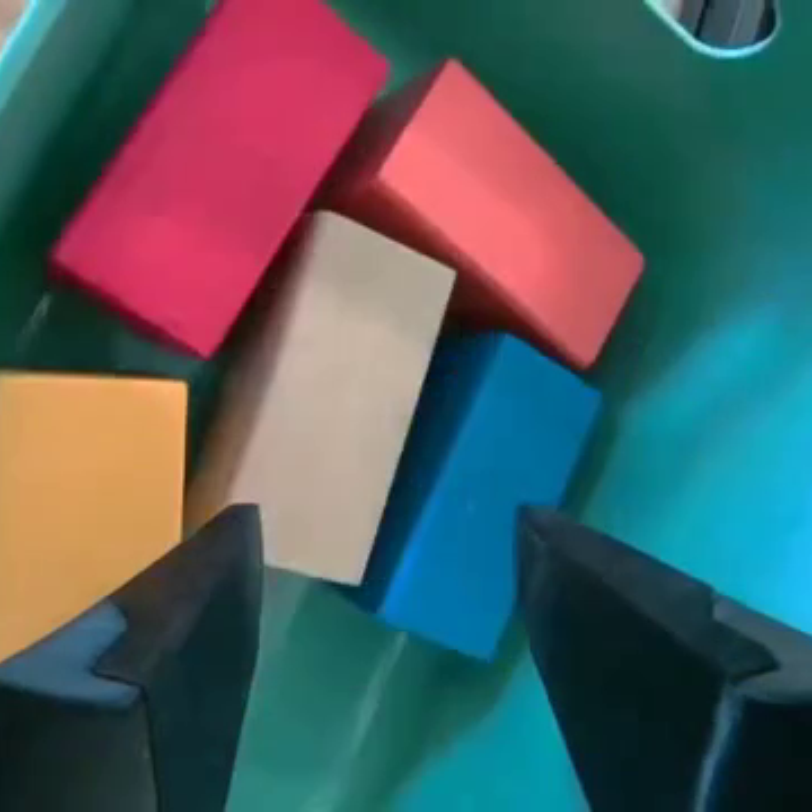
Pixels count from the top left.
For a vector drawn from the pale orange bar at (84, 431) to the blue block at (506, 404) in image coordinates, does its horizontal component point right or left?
right
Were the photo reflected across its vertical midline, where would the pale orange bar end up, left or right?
right
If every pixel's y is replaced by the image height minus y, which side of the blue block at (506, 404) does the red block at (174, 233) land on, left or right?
left
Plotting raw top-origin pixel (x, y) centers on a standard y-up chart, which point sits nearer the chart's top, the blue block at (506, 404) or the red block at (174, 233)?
the blue block
